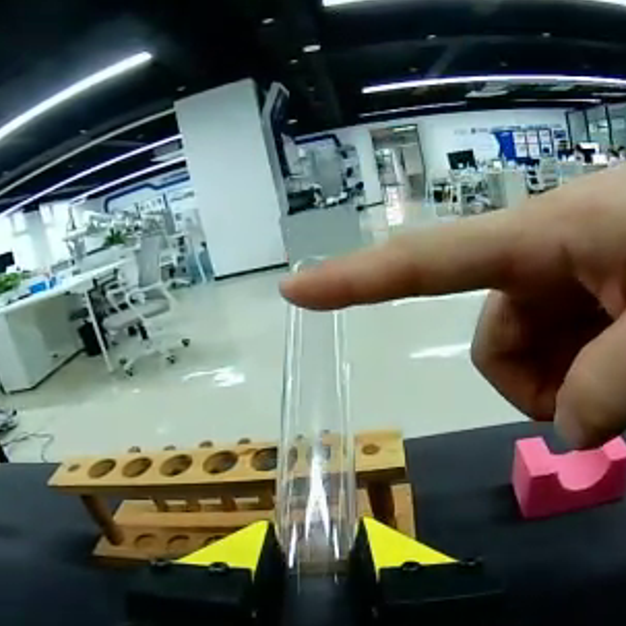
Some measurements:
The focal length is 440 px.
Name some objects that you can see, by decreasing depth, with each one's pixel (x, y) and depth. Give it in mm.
1. office chair: [141, 304], 3187 mm
2. wooden test tube rack: [153, 544], 284 mm

